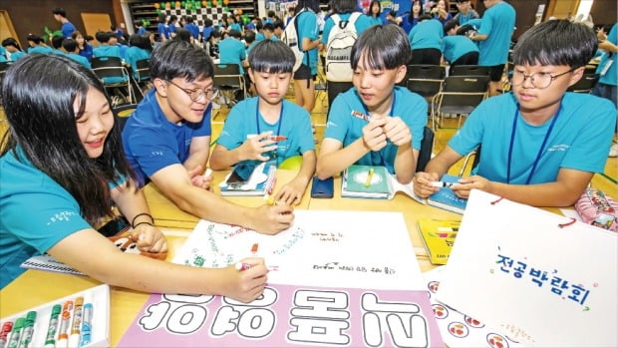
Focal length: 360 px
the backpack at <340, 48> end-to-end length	503 millimeters
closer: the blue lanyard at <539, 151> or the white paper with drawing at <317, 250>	The white paper with drawing
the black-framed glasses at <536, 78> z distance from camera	1023 millimeters
